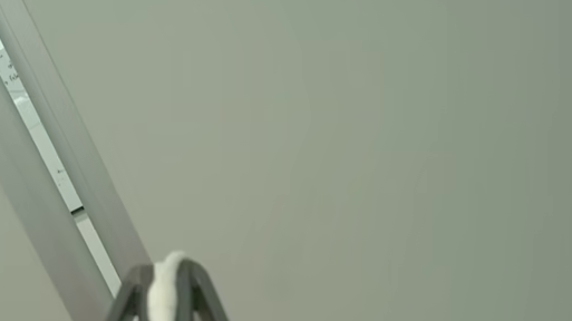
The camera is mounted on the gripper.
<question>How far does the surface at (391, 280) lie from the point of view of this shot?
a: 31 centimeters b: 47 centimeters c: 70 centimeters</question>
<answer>b</answer>
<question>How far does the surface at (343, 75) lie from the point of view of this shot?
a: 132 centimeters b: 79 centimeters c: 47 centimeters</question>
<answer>c</answer>
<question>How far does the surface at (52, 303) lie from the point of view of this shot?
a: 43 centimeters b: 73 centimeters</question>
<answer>a</answer>
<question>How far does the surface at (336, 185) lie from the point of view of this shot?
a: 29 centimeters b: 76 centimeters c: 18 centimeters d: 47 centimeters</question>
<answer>d</answer>
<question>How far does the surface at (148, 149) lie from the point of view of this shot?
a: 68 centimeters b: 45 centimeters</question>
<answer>b</answer>
